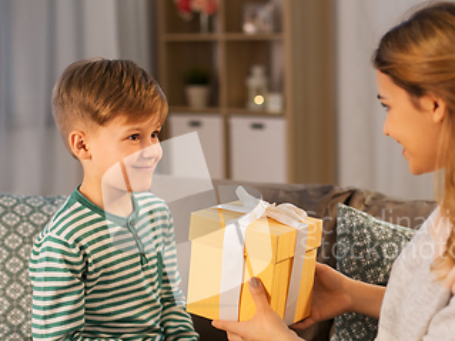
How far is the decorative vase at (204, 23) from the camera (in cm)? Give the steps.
Edges: (204, 11), (204, 33)
True span ≈ 12.5 cm
Apparent span = 33 − 11 = 22 px
Focal length ≈ 670 px
Distance from the camera = focal length × true span / apparent span = 670 × 12.5 / 22 = 380.7 cm
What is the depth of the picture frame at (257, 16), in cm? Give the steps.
Edges: (242, 18), (274, 18)
True span ≈ 17.7 cm
Apparent span = 274 − 242 = 32 px
Distance from the camera = focal length × true span / apparent span = 670 × 17.7 / 32 = 370.6 cm
